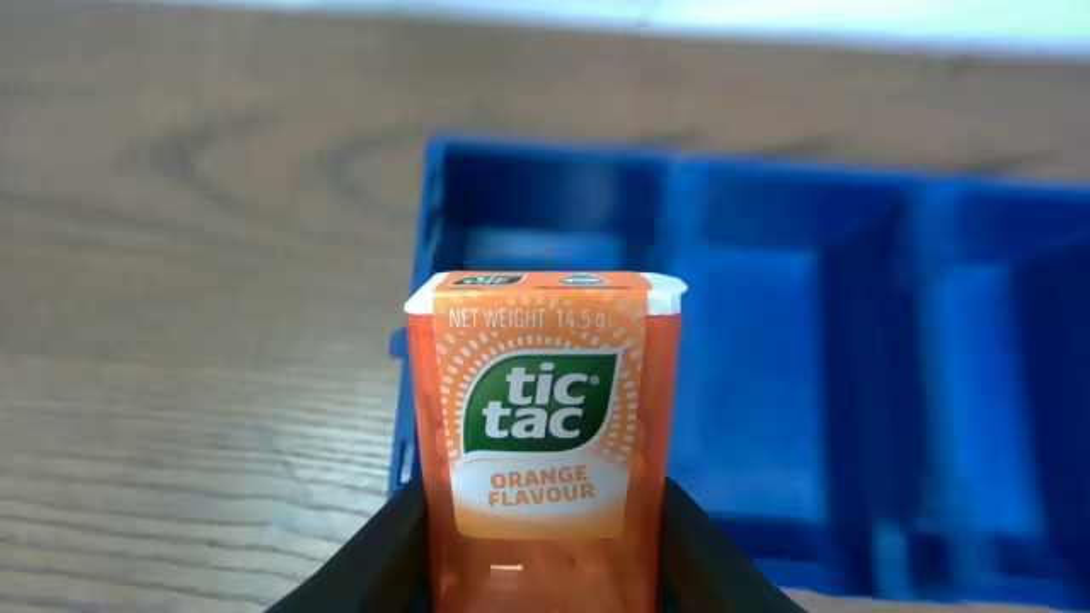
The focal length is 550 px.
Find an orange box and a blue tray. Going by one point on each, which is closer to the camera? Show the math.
Orange box: at (542, 348), depth ≈ 6.6 cm
Blue tray: at (879, 453), depth ≈ 22.5 cm
Compare the depths: 6.6 < 22.5
Closer to the camera: orange box
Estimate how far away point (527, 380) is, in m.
0.067
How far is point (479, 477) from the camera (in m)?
0.070
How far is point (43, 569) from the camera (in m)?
0.246
